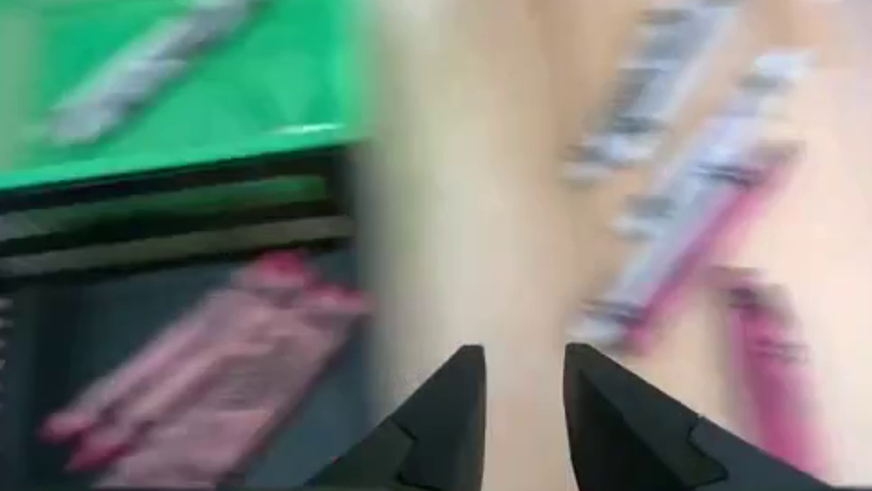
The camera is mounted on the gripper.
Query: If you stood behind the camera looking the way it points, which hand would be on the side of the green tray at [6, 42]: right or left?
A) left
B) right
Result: A
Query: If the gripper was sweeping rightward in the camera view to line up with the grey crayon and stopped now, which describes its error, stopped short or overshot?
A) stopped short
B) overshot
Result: B
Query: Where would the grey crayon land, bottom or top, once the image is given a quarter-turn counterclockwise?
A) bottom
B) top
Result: A
